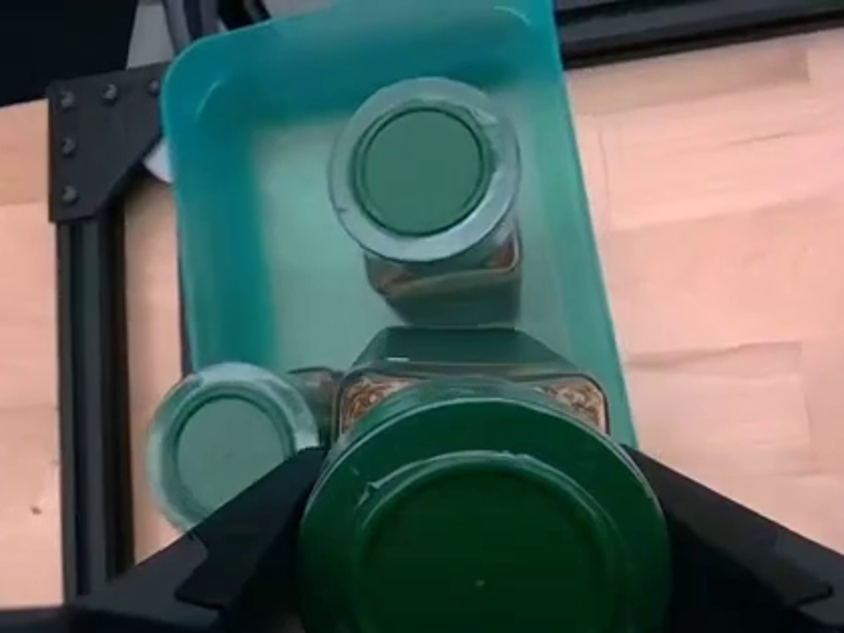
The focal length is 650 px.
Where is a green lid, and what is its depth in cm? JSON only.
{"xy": [232, 425], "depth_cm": 15.0}
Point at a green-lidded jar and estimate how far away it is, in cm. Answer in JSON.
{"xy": [481, 553], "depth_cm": 7.5}
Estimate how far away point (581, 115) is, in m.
0.25
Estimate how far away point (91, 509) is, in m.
0.25
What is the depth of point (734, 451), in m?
0.23
